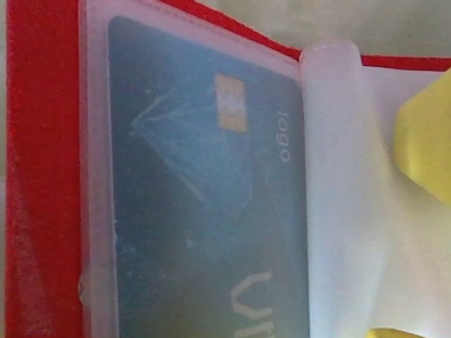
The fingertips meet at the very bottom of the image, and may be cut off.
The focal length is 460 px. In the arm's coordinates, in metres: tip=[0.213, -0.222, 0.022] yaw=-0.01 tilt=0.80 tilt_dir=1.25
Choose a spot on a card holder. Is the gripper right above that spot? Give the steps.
Card holder: pixel (44, 251)
Going straight down, the gripper lands at: (219, 323)
Error right in the picture ≈ -0.034 m
Error up in the picture ≈ 0.012 m
Picture right, in the arm's axes = (cos(yaw), sin(yaw)) = (cos(-0.01), sin(-0.01)) = (1.000, -0.010)
Picture up, in the arm's axes = (-sin(yaw), cos(yaw)) = (0.010, 1.000)
Move = error right × picture right + error up × picture up = -0.034 × (1.000, -0.010) + 0.012 × (0.010, 1.000) = (-0.034, 0.012) m
New position = tip + move = (0.213, -0.222) + (-0.034, 0.012) = (0.179, -0.210) m
Distance to move = √((-0.034)² + 0.012²) = 0.036 m
Lined up (within 0.02 m)? 0.036 ≥ 0.02, so no
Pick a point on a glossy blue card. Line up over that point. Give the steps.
Glossy blue card: pixel (204, 251)
Going straight down, the gripper lands at: (219, 323)
Error right in the picture ≈ -0.008 m
Error up in the picture ≈ 0.014 m
Picture right, in the arm's axes = (cos(yaw), sin(yaw)) = (cos(-0.01), sin(-0.01)) = (1.000, -0.010)
Picture up, in the arm's axes = (-sin(yaw), cos(yaw)) = (0.010, 1.000)
Move = error right × picture right + error up × picture up = -0.008 × (1.000, -0.010) + 0.014 × (0.010, 1.000) = (-0.008, 0.014) m
New position = tip + move = (0.213, -0.222) + (-0.008, 0.014) = (0.205, -0.208) m
Distance to move = √((-0.008)² + 0.014²) = 0.016 m
Lined up before moving (within 0.02 m)? 0.016 < 0.02, so yes
